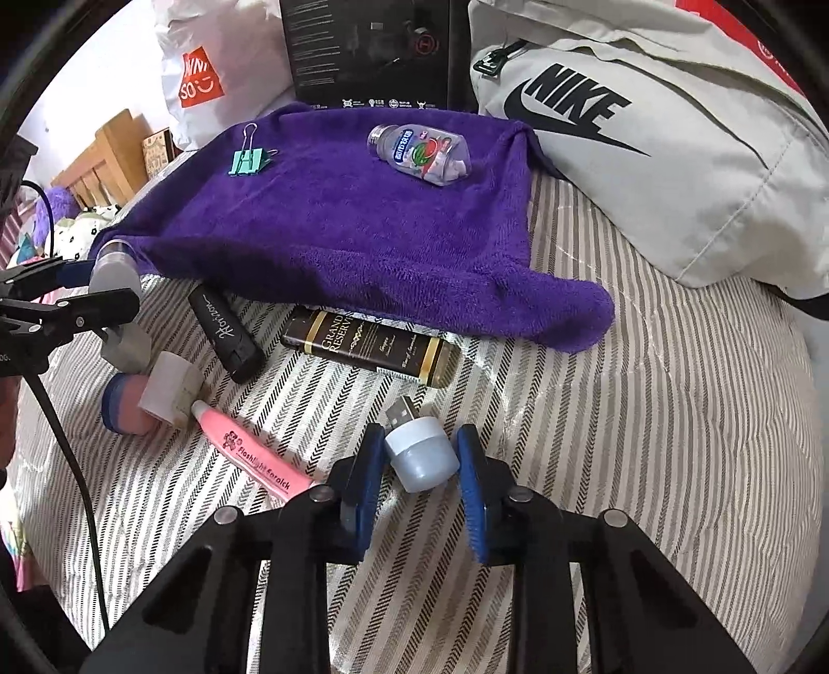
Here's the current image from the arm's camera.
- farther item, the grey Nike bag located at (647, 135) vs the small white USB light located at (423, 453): The grey Nike bag
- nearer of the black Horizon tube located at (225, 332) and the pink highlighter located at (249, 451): The pink highlighter
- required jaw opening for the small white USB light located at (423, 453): 2.2 cm
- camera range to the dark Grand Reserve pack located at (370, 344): 13.8 cm
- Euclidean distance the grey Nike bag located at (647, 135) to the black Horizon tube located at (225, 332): 27.1 cm
